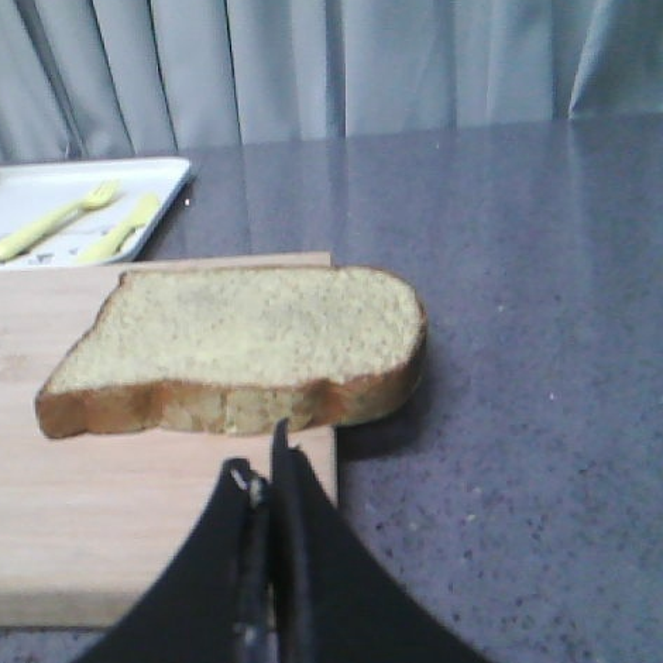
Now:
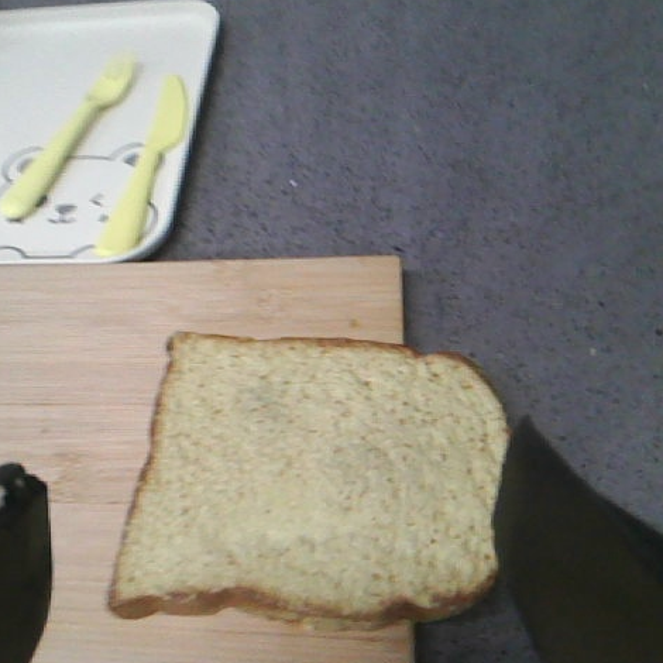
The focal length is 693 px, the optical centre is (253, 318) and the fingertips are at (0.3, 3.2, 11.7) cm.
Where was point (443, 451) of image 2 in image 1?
[359, 309]
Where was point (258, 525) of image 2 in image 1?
[189, 351]
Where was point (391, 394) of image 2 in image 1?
[315, 287]
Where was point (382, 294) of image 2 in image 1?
[315, 261]
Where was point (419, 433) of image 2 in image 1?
[339, 302]
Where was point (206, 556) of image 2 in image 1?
[137, 367]
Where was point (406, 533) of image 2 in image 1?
[324, 347]
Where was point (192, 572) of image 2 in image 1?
[122, 375]
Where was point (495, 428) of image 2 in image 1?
[405, 298]
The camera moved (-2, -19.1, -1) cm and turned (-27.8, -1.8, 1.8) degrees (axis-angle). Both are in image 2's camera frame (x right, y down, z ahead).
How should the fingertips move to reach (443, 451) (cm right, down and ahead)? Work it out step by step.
In image 1: (359, 309)
Lens distortion: small
Without the rotation = (359, 309) rotated by (27.8, 1.8, -1.8) degrees = (392, -65)
Parallax in y = -65 − 451 = -516 px
Pixels from centre = -65 − 318 = -383 px
Depth = (focal length × move down − pixels from centre × move ahead) / parallax = (693 × (-19.1) − (-383) × (-1)) / (-516) = (-13236.3 − 383) / (-516) = -13619.3 / (-516) = 26.4 cm
Right of the camera = (x − centre x) × depth / focal length = (443 − 253) × 26.4 / 693 = 7.2 cm
Down from the camera = (y − centre y) × depth / focal length = (451 − 318) × 26.4 / 693 = 5.1 cm
From the fingertips = (right, down, depth) − fingertips = (7.2, 5.1, 26.4) − (0.3, 3.2, 11.7) = (6.9, 1.9, 14.7) cm
Between the fingers? no
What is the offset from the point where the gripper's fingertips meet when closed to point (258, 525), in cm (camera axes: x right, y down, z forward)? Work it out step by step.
In image 1: (189, 351)
Lens distortion: small
Without the rotation = (189, 351) rotated by (27.8, 1.8, -1.8) degrees = (201, -4)
Parallax in y = -4 − 525 = -529 px
Pixels from centre = -4 − 318 = -322 px
Depth = (focal length × move down − pixels from centre × move ahead) / parallax = (693 × (-19.1) − (-322) × (-1)) / (-529) = (-13236.3 − 322) / (-529) = -13558.3 / (-529) = 25.6 cm
Right of the camera = (x − centre x) × depth / focal length = (258 − 253) × 25.6 / 693 = 0.2 cm
Down from the camera = (y − centre y) × depth / focal length = (525 − 318) × 25.6 / 693 = 7.6 cm
From the fingertips = (right, down, depth) − fingertips = (0.2, 7.6, 25.6) − (0.3, 3.2, 11.7) = (-0.1, 4.4, 13.9) cm
Between the fingers? no
